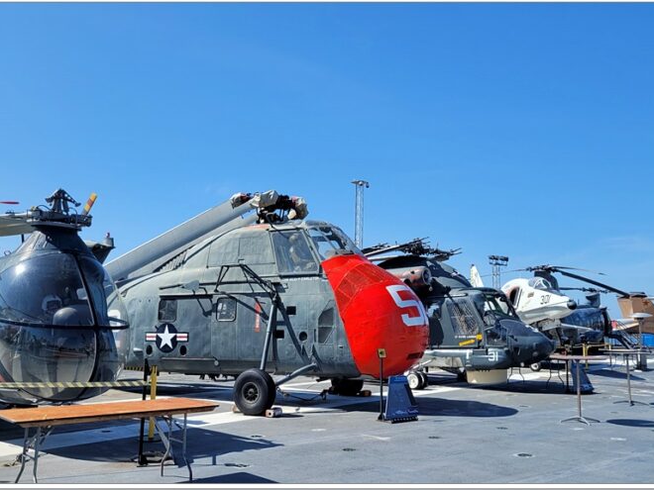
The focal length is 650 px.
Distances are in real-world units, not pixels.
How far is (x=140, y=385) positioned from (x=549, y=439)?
5.96 metres

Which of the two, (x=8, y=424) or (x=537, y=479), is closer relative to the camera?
(x=537, y=479)

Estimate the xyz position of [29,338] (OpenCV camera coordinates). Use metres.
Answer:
(-3.83, 1.20, 8.56)

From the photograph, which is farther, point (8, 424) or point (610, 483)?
point (8, 424)

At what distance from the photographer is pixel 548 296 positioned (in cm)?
2559

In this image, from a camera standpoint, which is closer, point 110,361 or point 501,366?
point 110,361

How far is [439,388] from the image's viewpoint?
18.2 metres

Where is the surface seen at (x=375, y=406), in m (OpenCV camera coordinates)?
(1.01, 3.40, 13.64)

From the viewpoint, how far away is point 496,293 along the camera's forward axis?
1837 centimetres

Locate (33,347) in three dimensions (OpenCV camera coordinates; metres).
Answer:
(-3.77, 1.33, 8.54)

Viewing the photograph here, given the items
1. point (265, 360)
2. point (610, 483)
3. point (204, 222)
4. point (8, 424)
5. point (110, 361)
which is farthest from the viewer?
point (204, 222)

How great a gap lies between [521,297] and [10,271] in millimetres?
21707

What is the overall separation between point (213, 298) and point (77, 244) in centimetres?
464

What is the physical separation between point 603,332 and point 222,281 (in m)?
24.8

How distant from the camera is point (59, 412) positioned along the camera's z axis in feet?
22.2

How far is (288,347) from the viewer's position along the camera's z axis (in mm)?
12835

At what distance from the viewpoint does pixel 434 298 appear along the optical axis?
1860cm

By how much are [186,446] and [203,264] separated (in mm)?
5916

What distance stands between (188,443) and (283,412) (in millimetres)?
3641

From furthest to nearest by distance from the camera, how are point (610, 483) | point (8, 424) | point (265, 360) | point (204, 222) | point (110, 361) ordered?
1. point (204, 222)
2. point (265, 360)
3. point (8, 424)
4. point (110, 361)
5. point (610, 483)

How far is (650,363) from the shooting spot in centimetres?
2996

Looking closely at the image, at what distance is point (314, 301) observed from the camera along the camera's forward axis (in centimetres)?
1264

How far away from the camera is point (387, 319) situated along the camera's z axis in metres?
11.7
